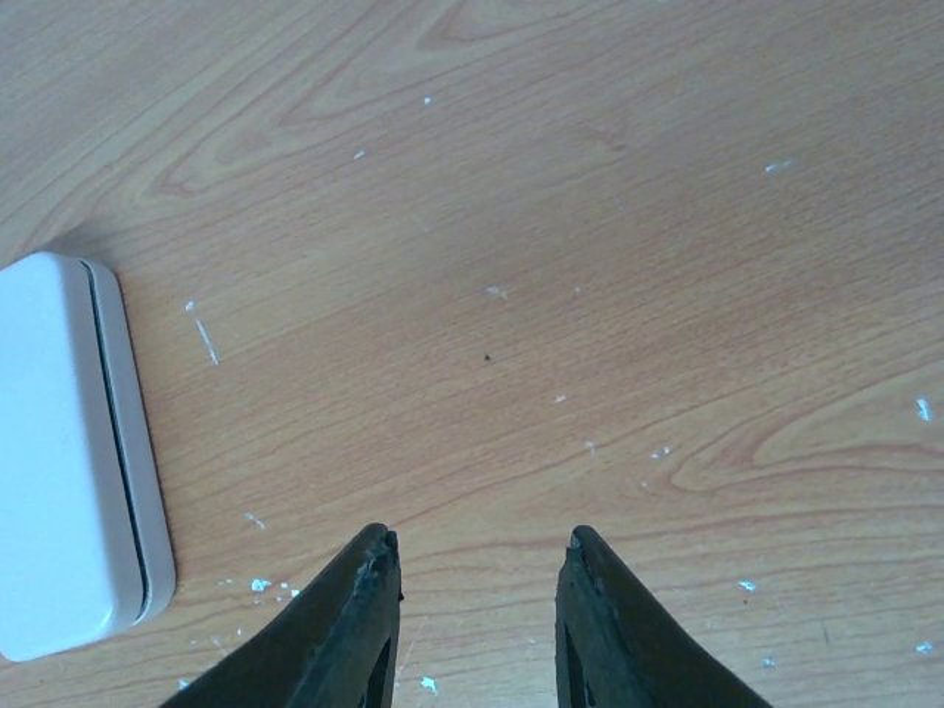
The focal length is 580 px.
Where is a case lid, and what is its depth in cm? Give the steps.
Position in the image: (70, 568)
Edge pixels: (71, 258), (71, 646)
Apparent span = 646 - 258 = 388 px
Actual span ≈ 15.8 cm
Distance from the camera = focal length × actual span / apparent span = 580 × 15.8 / 388 = 23.6 cm
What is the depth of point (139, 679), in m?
0.245
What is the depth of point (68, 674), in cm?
25.6
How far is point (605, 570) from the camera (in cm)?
7.4
